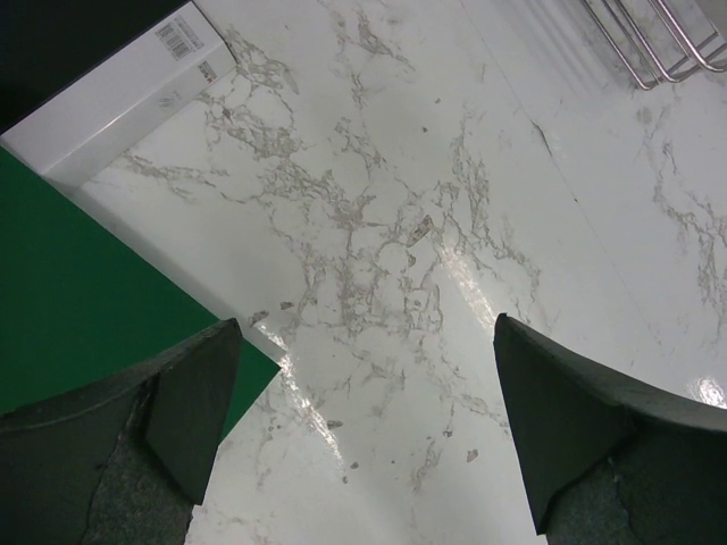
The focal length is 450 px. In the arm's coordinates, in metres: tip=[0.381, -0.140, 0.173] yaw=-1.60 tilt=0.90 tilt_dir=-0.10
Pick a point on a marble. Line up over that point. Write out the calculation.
Marble: pixel (364, 341)
Going straight down, the gripper lands at: (347, 304)
Gap right in the image ≈ 0.012 m
Gap up in the image ≈ -0.026 m
Image right, in the arm's axes = (cos(yaw), sin(yaw)) = (cos(-1.60), sin(-1.60)) = (-0.029, -1.000)
Image up, in the arm's axes = (-sin(yaw), cos(yaw)) = (1.000, -0.029)
Move = gap right · image right + gap up · image up = 0.012 · (-0.029, -1.000) + (-0.026) · (1.000, -0.029) = (-0.026, -0.011) m
New position = tip + move = (0.381, -0.140) + (-0.026, -0.011) = (0.355, -0.151) m
Distance to move = √((-0.026)² + (-0.011)²) = 0.028 m
Lined up to begin with (within 0.02 m)? 0.028 ≥ 0.02, so no
